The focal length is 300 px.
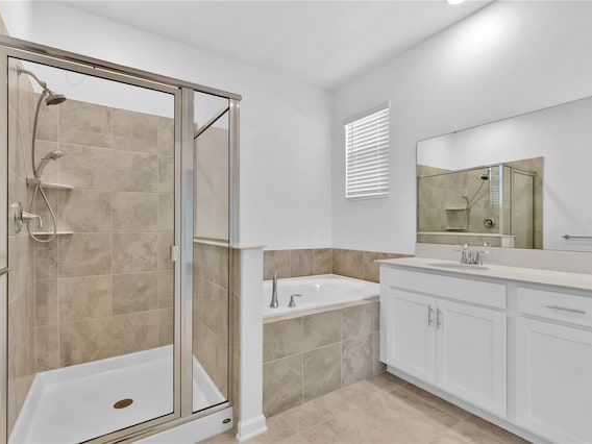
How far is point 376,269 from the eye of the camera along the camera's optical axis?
9.73 feet

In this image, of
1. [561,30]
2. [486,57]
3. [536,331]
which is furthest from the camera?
[486,57]

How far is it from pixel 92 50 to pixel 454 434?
11.5 feet

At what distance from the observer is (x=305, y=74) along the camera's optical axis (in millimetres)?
3157

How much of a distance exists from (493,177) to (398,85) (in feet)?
4.03

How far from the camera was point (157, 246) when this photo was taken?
6.87ft

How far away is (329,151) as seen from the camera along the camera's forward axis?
355cm

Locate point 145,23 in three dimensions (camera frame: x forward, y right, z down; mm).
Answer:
(2366, -1182, -1556)

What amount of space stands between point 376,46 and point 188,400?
3006 millimetres

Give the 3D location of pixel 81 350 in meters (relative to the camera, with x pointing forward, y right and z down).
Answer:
(2.15, -1.53, 0.92)

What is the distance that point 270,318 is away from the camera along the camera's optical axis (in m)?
1.91

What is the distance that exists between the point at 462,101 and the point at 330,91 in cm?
155

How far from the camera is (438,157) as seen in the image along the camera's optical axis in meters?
2.53

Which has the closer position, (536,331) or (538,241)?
(536,331)

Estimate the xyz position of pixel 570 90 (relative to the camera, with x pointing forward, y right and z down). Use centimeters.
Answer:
(186, 165, -79)

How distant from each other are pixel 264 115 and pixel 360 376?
2484 millimetres

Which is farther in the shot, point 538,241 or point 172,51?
point 172,51

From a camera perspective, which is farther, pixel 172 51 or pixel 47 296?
pixel 172 51

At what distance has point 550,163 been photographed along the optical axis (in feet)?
6.26

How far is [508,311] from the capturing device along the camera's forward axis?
5.44 feet

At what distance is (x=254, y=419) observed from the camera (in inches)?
67.0

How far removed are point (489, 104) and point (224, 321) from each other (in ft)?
7.73

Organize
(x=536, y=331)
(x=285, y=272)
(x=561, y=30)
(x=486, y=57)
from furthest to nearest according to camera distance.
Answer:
(x=285, y=272) → (x=486, y=57) → (x=561, y=30) → (x=536, y=331)
